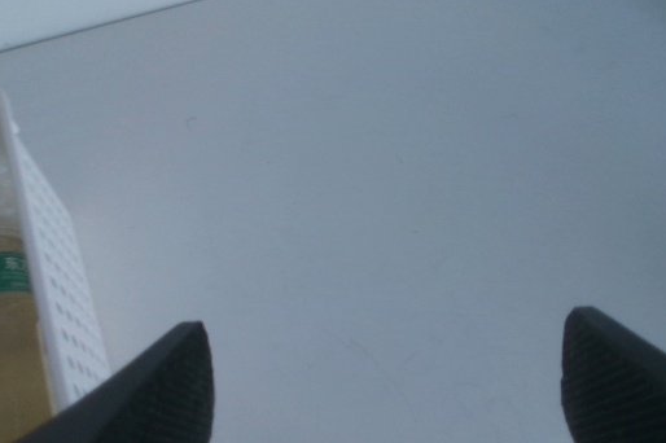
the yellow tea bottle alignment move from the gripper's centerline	Left: 19 centimetres, then down: 12 centimetres.
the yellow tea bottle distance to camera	30 centimetres.
